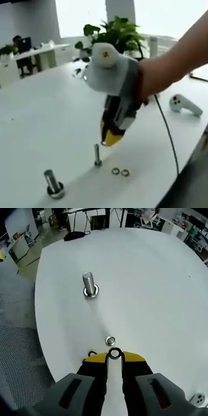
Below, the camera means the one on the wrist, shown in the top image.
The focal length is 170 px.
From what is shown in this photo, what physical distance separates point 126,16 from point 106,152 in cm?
283.2

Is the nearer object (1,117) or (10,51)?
(1,117)

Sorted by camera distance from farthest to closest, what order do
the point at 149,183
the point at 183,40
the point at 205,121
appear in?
the point at 205,121 → the point at 149,183 → the point at 183,40

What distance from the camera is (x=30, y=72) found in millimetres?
3941

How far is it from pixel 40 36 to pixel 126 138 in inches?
209.46

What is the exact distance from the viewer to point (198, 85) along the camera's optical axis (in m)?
0.860

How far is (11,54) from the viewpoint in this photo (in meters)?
2.968

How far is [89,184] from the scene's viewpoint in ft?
1.060

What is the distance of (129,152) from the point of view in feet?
1.349

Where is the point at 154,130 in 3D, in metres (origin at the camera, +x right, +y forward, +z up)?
(0.155, 0.490, -0.076)

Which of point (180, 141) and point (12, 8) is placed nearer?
point (180, 141)

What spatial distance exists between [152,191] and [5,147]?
0.442m

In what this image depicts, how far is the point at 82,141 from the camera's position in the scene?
17.91 inches

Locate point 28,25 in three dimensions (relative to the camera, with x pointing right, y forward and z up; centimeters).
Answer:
(-236.9, 482.9, 277.7)

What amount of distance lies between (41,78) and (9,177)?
34.62 inches

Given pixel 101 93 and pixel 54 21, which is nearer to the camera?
pixel 101 93

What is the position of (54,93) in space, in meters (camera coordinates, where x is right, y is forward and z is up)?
(-0.244, 0.809, 0.056)

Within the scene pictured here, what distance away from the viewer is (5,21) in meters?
4.298

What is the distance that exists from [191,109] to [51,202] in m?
0.545

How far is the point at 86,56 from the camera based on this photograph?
0.992m

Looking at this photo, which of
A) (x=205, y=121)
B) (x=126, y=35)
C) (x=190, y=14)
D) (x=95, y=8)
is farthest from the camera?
(x=95, y=8)

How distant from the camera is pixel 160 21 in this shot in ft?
7.730

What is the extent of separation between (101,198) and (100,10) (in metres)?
3.616
